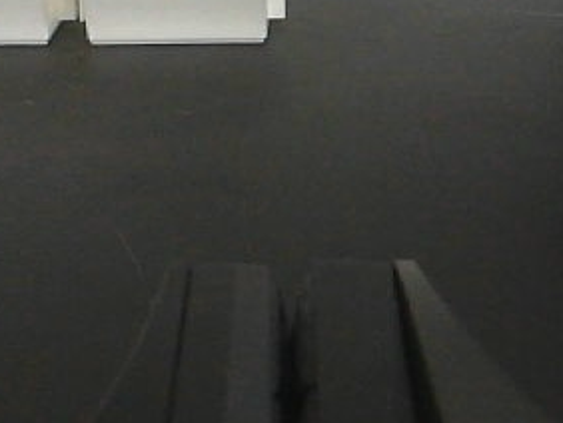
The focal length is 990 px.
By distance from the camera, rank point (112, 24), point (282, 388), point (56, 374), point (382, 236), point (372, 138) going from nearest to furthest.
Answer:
point (282, 388) < point (56, 374) < point (382, 236) < point (372, 138) < point (112, 24)

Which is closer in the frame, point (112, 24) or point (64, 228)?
point (64, 228)

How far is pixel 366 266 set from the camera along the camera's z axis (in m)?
0.115

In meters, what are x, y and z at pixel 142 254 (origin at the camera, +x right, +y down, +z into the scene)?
(-0.066, 0.020, 0.479)

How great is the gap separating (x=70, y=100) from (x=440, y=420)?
22.49 inches

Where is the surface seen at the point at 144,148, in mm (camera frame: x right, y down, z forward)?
(-79, -36, 573)

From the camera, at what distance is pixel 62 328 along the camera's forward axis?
432mm

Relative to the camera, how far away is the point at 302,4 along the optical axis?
784mm

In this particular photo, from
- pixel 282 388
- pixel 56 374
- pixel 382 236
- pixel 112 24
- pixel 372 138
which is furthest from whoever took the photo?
pixel 112 24

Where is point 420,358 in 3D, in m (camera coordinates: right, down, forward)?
(0.013, 0.014, 0.098)

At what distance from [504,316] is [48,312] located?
0.642ft

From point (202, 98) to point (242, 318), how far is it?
534 millimetres

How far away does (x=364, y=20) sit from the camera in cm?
75.0

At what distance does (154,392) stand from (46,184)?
1.519 ft

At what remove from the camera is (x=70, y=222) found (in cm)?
50.6

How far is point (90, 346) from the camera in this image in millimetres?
421

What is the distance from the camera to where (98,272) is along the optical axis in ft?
1.532

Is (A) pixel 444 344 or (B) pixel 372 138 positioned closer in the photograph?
(A) pixel 444 344

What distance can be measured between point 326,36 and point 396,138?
171mm

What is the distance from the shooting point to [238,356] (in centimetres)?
9.7

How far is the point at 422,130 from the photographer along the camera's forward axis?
58.6 cm

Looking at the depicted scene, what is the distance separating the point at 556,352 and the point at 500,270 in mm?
61

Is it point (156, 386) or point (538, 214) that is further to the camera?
point (538, 214)
